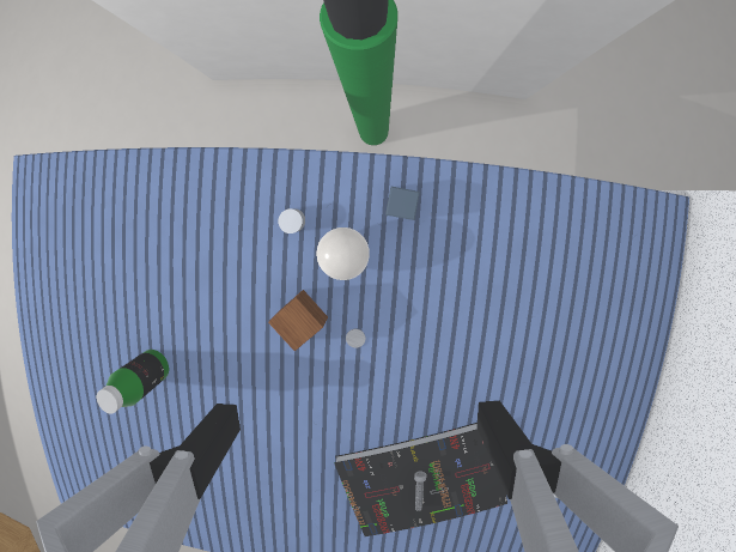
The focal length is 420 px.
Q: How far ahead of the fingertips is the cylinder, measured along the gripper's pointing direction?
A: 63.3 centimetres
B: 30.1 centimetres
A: B: 30.1 centimetres
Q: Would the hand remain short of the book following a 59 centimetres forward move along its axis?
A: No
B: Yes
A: A: No
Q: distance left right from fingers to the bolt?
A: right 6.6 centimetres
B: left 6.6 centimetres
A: A: right 6.6 centimetres
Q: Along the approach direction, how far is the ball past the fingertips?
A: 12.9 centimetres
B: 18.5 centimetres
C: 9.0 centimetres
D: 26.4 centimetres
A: D: 26.4 centimetres
